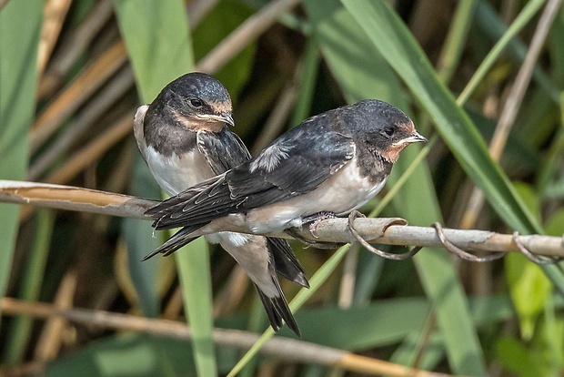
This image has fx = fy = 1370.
**Question:** how far away is the barn swallow at (298, 176) from the camera in this shot
(Unit: cm)
**Answer:** 64.5 cm

**Question:** How wide does the hand have to open to take the barn swallow at (298, 176), in cm?
**Answer:** 4.3 cm

